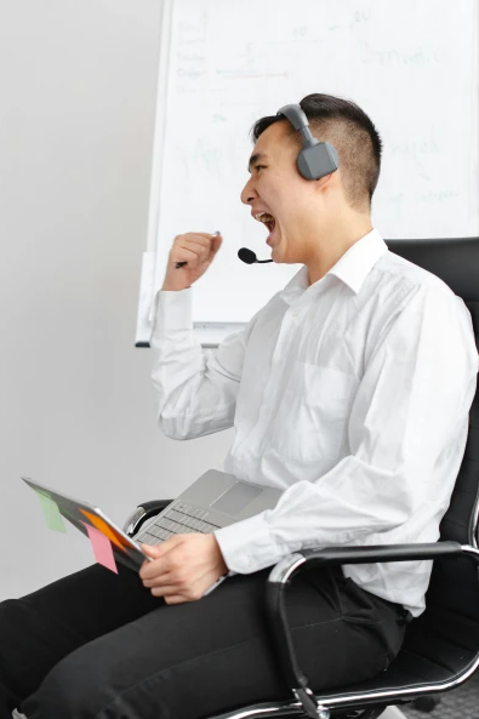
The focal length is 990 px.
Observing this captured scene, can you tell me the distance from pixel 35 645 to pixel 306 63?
1.44 m

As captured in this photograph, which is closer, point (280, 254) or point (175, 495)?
point (280, 254)

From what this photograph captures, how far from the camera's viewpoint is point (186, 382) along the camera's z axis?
1716 mm

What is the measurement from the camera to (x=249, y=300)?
7.37 feet

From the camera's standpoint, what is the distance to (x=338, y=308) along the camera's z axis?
144 cm

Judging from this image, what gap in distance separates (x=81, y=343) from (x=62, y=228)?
1.10ft

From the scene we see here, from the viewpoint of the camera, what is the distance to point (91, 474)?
9.53ft

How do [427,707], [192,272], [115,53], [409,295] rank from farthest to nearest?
[115,53], [427,707], [192,272], [409,295]

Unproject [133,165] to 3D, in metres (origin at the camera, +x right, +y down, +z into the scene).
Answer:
(-0.30, -0.55, 2.82)

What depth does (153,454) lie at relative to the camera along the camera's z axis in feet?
9.42

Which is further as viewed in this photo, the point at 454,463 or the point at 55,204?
the point at 55,204

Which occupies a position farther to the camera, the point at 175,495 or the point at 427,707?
the point at 175,495

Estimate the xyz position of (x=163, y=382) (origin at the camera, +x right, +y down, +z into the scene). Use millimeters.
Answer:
(-131, 39, 1703)

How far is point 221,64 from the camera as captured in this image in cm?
226

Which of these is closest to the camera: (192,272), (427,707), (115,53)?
(192,272)

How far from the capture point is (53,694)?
3.64ft

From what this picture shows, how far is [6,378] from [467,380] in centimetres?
187

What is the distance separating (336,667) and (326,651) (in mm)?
24

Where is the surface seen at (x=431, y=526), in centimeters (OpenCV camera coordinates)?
(26, 23, 137)

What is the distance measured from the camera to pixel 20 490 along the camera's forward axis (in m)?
2.95

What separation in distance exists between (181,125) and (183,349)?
764 millimetres

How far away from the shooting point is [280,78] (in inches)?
88.4

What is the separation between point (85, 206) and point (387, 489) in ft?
5.97
